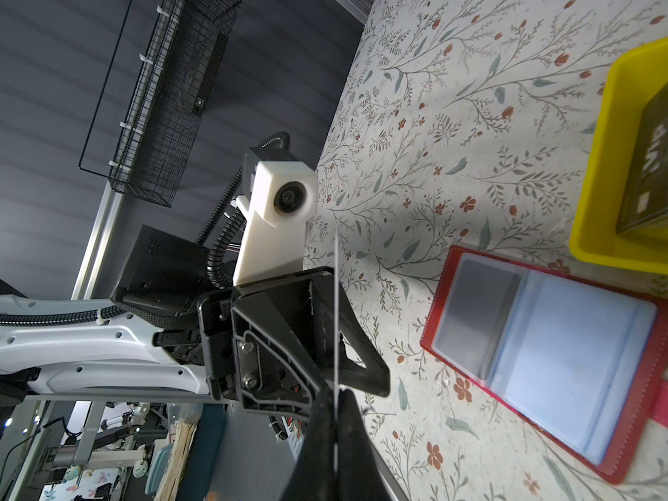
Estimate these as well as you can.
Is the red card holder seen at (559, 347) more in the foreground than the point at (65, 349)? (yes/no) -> Yes
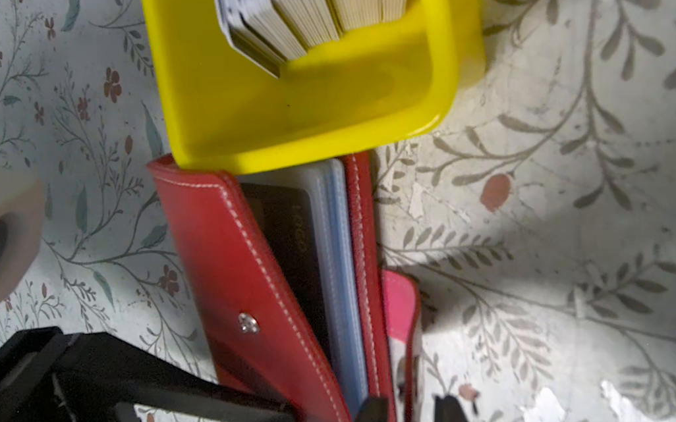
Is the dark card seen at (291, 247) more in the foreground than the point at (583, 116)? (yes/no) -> No
